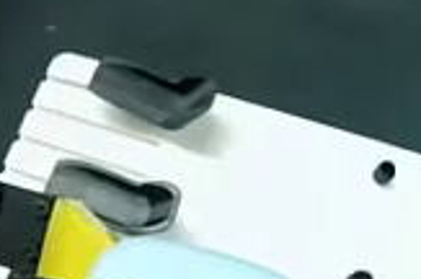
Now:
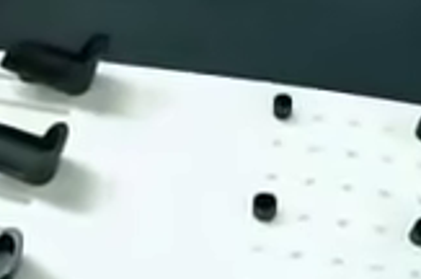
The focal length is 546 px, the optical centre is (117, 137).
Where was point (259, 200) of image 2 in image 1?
[357, 276]
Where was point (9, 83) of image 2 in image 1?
[91, 100]
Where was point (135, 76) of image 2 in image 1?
[235, 113]
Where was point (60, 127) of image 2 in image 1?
[170, 189]
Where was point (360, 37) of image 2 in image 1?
out of view
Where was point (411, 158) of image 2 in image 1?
out of view
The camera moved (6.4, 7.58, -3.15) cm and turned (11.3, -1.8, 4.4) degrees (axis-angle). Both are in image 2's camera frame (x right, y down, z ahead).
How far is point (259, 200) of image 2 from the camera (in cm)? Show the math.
Match in image 1: (357, 276)
Lens distortion: too large to triangulate
Depth by eye ~ 25.3 cm
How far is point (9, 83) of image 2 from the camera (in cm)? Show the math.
Match in image 1: (91, 100)
Lens distortion: small
Corrected for the turn = (91, 100) rotated by (-11.3, 1.8, -4.4) degrees = (109, 209)
Disparity in y = 209 - 83 = 126 px
Pixels from centre = 209 - 137 = 72 px
Depth = (focal length * move down - pixels from centre * move ahead) / disparity = (546 * 7.58 - 72 * (-3.15)) / 126 = (4138.68 - (-226.8)) / 126 = 4365.48 / 126 = 34.6 cm
